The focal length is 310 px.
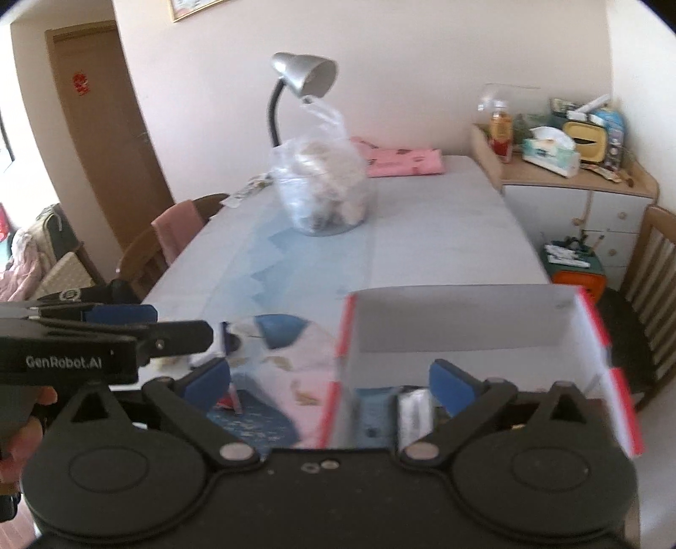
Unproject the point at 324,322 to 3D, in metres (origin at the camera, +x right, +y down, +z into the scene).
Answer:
(-0.011, 0.052, 0.466)

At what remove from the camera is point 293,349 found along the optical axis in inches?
17.28

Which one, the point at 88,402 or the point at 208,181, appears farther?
the point at 208,181

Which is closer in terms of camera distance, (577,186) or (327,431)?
(327,431)

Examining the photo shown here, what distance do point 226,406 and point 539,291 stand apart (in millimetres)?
407

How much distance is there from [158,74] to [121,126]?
1431 mm

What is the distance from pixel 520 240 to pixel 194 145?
3.897ft

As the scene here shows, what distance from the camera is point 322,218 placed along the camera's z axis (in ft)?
2.098

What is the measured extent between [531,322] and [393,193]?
518 millimetres

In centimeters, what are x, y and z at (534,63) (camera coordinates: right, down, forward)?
(66.9, -74.2, 67.1)

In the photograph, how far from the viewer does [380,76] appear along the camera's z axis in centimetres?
84.3

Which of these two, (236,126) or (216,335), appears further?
(236,126)

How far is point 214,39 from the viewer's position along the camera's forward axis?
31.40 inches

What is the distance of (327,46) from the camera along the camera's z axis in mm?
798

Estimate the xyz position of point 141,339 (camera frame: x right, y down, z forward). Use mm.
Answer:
(-94, 25, 133)

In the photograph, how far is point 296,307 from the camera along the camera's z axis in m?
0.504

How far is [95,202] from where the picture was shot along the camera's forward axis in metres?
1.691

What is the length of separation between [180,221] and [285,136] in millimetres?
480

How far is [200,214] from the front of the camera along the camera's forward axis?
933 mm

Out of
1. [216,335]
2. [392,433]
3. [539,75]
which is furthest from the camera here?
[539,75]

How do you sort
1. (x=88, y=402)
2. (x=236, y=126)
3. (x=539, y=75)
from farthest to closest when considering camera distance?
(x=236, y=126) → (x=539, y=75) → (x=88, y=402)

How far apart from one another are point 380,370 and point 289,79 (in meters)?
0.713

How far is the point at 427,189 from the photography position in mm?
741
